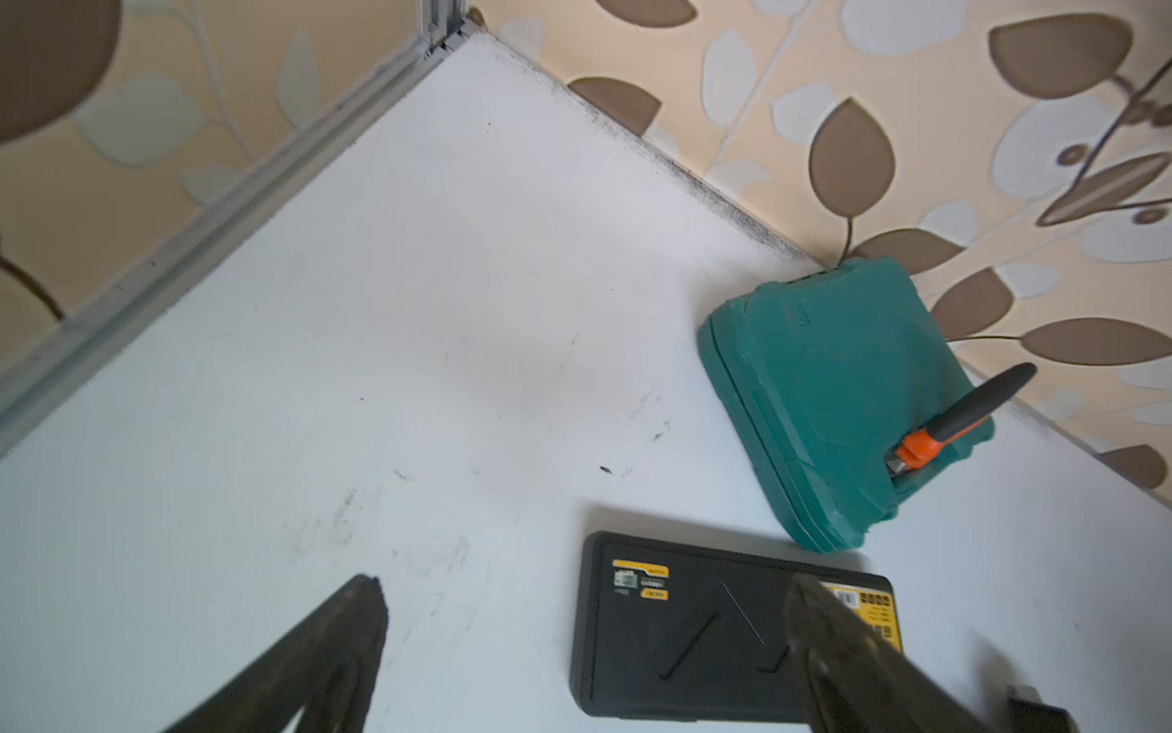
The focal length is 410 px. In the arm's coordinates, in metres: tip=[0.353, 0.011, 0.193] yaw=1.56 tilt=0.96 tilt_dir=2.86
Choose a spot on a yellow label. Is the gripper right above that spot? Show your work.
Yellow label: pixel (649, 568)
Going straight down, the gripper lands at: (481, 581)
Gap right in the image ~ 0.098 m
Gap up in the image ~ 0.005 m
Image right, in the arm's axes = (cos(yaw), sin(yaw)) = (cos(1.56), sin(1.56)) = (0.011, 1.000)
Image up, in the arm's axes = (-sin(yaw), cos(yaw)) = (-1.000, 0.011)
Move = gap right * image right + gap up * image up = 0.098 * (0.011, 1.000) + 0.005 * (-1.000, 0.011) = (-0.004, 0.098) m
Target = tip + move = (0.353, 0.011) + (-0.004, 0.098) = (0.349, 0.109) m
Length of the move = sqrt((-0.004)**2 + 0.098**2) = 0.098 m
Lined up (within 0.02 m)? 0.098 >= 0.02, so no
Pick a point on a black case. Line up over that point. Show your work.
Black case: pixel (685, 655)
Going straight down, the gripper lands at: (481, 581)
Gap right in the image ~ 0.120 m
Gap up in the image ~ -0.039 m
Image right, in the arm's axes = (cos(yaw), sin(yaw)) = (cos(1.56), sin(1.56)) = (0.011, 1.000)
Image up, in the arm's axes = (-sin(yaw), cos(yaw)) = (-1.000, 0.011)
Move = gap right * image right + gap up * image up = 0.120 * (0.011, 1.000) + (-0.039) * (-1.000, 0.011) = (0.040, 0.120) m
Target = tip + move = (0.353, 0.011) + (0.040, 0.120) = (0.393, 0.131) m
Length of the move = sqrt(0.040**2 + 0.120**2) = 0.126 m
Lined up before the move (within 0.02 m)? 0.126 >= 0.02, so no
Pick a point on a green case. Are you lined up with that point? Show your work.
Green case: pixel (828, 360)
Going straight down, the gripper lands at: (481, 581)
Gap right in the image ~ 0.247 m
Gap up in the image ~ 0.146 m
Image right, in the arm's axes = (cos(yaw), sin(yaw)) = (cos(1.56), sin(1.56)) = (0.011, 1.000)
Image up, in the arm's axes = (-sin(yaw), cos(yaw)) = (-1.000, 0.011)
Move = gap right * image right + gap up * image up = 0.247 * (0.011, 1.000) + 0.146 * (-1.000, 0.011) = (-0.143, 0.249) m
Target = tip + move = (0.353, 0.011) + (-0.143, 0.249) = (0.210, 0.260) m
Length of the move = sqrt((-0.143)**2 + 0.249**2) = 0.287 m
Lined up (within 0.02 m)? 0.287 >= 0.02, so no
